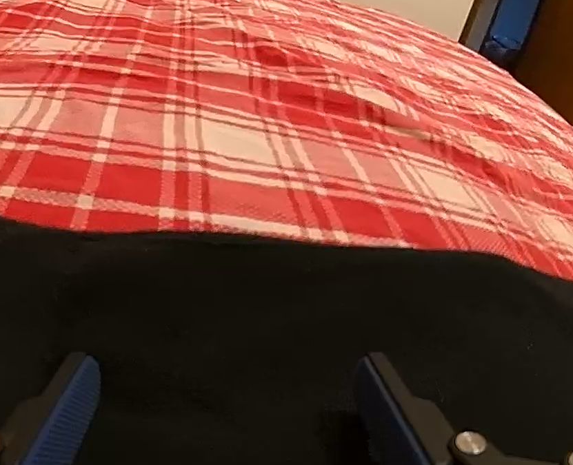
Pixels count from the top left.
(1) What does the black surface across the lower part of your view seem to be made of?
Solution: It seems to be made of fabric.
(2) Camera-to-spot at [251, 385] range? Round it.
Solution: 12 cm.
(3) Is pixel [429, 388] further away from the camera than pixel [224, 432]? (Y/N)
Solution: Y.
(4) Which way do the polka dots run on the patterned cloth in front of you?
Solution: The patterned cloth has no polka dots; it has a plaid pattern of crossing stripes.
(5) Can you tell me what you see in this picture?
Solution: I see a plaid cloth in red and cream spread out behind a large black fabric surface, with parts of my gripper at the bottom and something brown in the upper right corner.
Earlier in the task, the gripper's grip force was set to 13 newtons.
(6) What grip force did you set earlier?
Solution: I set the grip force to 13 newtons.
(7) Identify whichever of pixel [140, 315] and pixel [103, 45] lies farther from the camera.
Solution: Pixel [103, 45].
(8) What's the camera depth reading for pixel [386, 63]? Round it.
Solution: 64 cm.
